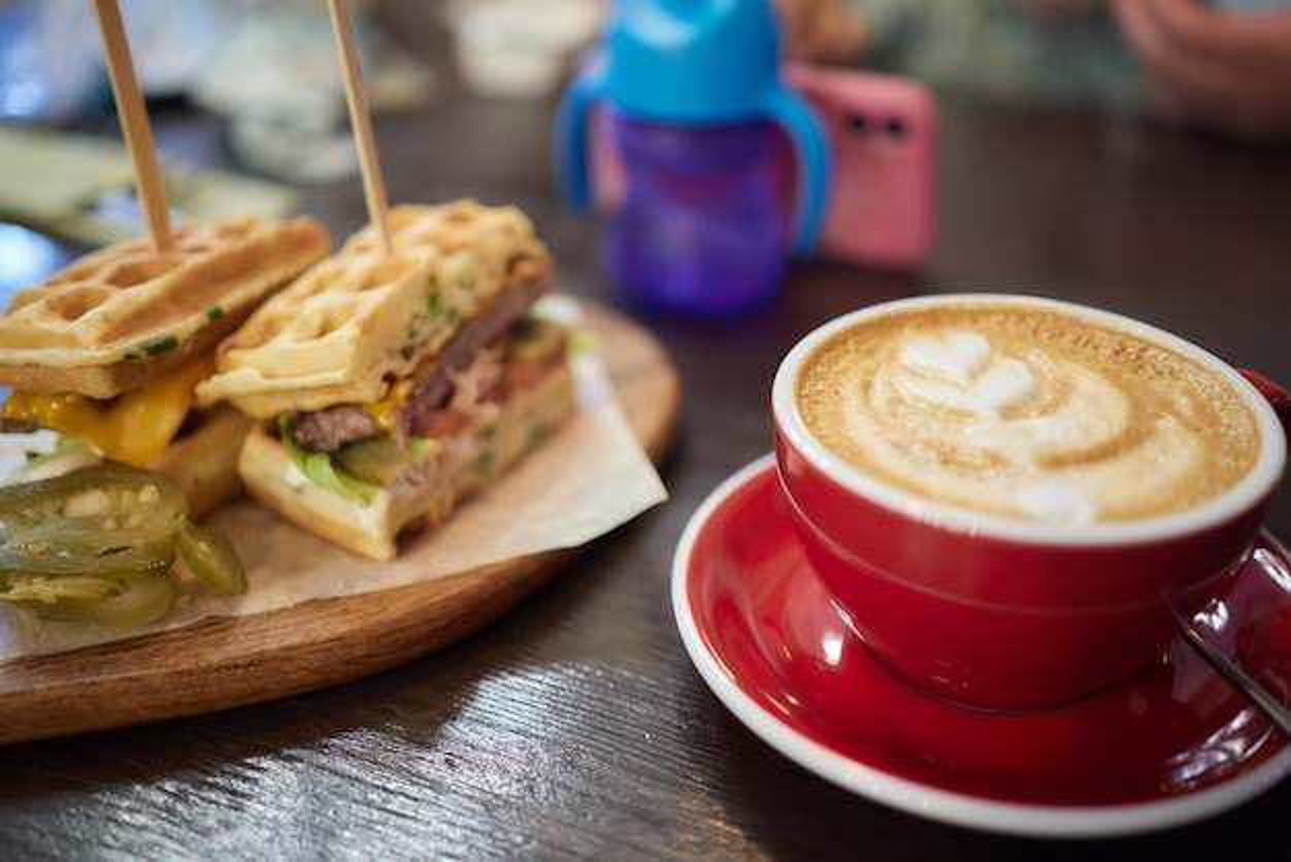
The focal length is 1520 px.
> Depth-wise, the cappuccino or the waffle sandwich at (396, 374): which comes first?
The cappuccino, I think.
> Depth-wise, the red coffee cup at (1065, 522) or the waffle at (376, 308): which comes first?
The red coffee cup, I think.
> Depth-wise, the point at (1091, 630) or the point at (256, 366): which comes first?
The point at (1091, 630), I think.
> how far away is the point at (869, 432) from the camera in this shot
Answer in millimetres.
I'd say 324 millimetres.
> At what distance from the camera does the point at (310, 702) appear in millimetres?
Roughly 354 millimetres.
